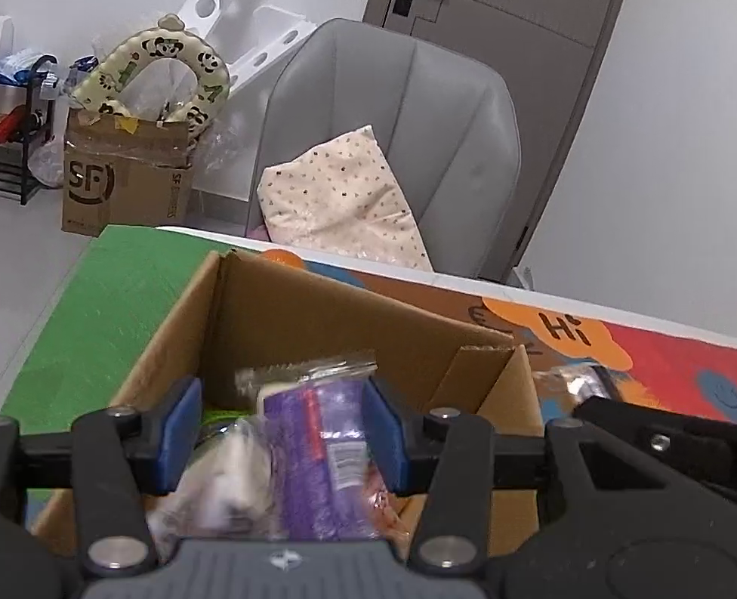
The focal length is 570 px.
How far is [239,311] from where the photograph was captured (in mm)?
266

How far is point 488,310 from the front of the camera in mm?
506

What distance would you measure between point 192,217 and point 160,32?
68.0cm

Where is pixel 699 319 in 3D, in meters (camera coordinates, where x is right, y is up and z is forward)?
(0.825, -0.065, 1.226)

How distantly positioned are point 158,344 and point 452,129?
893 millimetres

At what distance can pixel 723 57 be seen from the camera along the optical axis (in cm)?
119.2

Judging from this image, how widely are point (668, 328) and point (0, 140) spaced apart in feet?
5.89

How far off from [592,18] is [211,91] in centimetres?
133.0

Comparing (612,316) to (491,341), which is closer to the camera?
(491,341)

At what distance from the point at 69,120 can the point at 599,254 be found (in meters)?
1.65

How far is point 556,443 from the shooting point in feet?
0.32

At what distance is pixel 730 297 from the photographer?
1134 millimetres

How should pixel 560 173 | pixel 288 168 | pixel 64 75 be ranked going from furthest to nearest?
1. pixel 560 173
2. pixel 64 75
3. pixel 288 168

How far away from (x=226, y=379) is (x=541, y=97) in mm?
1866

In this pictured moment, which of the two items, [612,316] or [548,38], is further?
[548,38]

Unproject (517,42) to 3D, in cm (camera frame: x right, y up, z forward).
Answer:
(53.1, 85.0, 173.0)

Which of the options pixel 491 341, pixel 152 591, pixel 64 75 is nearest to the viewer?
pixel 152 591

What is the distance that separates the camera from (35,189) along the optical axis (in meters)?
1.70

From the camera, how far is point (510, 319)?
507 millimetres

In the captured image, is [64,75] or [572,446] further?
[64,75]

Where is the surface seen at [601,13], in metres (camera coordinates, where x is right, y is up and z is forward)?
(0.860, 0.974, 1.690)

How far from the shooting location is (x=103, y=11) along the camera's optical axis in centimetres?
149.4

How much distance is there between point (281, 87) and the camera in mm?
889
